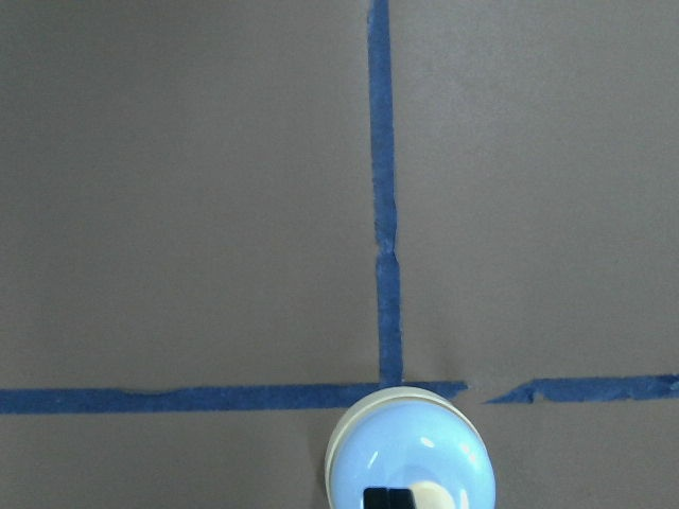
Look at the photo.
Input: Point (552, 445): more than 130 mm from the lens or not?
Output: yes
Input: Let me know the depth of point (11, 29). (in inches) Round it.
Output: 8 in
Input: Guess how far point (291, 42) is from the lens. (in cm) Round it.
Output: 22 cm
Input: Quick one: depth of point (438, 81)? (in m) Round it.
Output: 0.22 m
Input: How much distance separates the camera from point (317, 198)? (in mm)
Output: 209 mm
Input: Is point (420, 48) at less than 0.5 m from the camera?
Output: yes
